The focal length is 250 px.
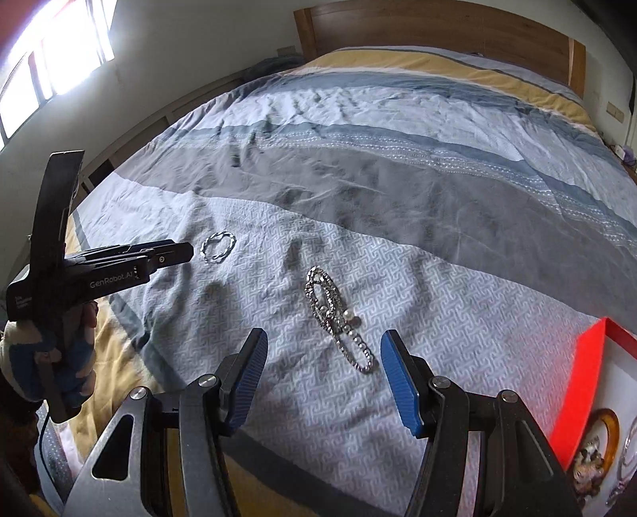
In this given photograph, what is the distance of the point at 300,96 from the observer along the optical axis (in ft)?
1.89

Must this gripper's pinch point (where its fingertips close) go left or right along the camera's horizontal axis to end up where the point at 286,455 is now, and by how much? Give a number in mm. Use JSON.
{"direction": "left", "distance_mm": 25}

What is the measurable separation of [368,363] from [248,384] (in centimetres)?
9.1

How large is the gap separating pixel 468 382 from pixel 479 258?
0.10 metres

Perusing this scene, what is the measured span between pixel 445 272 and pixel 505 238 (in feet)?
0.26

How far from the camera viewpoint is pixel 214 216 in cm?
26.6

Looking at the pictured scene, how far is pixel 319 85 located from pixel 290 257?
2.591 feet

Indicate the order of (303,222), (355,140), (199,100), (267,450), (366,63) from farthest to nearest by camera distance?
1. (199,100)
2. (366,63)
3. (355,140)
4. (303,222)
5. (267,450)

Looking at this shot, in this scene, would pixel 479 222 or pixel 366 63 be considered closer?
pixel 479 222

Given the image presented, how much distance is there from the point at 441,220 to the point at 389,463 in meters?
0.20

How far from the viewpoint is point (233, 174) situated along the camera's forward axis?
1.070ft

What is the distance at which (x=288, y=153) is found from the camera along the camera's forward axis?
0.33m

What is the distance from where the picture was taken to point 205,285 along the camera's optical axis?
206 mm

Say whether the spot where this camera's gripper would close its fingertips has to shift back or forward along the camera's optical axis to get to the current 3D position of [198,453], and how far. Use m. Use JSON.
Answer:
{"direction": "back", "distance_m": 0.089}

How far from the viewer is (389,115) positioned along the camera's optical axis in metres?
0.40

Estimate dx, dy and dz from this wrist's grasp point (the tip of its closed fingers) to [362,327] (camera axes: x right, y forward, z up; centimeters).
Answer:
(2.5, 3.5, -0.3)

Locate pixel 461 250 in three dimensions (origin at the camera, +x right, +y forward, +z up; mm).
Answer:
(115, 183, 17)

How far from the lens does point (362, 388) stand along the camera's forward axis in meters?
0.14

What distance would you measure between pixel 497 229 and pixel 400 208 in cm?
10.0

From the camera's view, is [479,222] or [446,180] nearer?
[479,222]

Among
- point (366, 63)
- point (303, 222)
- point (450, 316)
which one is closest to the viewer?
point (450, 316)

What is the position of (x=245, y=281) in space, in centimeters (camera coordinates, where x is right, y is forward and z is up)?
(-6.7, 20.1, -0.9)

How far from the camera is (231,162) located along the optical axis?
36.1cm

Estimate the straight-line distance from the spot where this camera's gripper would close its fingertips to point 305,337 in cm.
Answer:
4.1

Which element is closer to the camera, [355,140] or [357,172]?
[357,172]

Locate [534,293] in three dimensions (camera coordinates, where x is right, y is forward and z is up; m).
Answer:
(0.168, 0.142, -0.018)

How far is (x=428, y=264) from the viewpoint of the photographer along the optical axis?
18.0 cm
